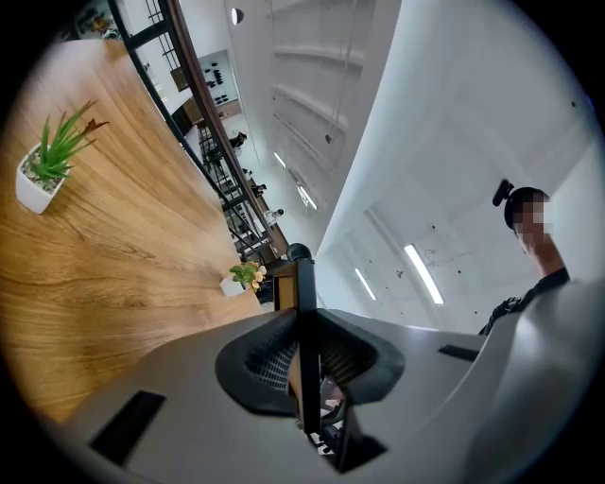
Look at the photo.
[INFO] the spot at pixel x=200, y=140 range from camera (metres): 3.39
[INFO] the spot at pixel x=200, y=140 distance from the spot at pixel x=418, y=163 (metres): 5.74
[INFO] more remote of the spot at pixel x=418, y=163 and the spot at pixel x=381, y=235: spot at pixel x=381, y=235
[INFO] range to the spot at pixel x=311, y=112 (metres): 3.14
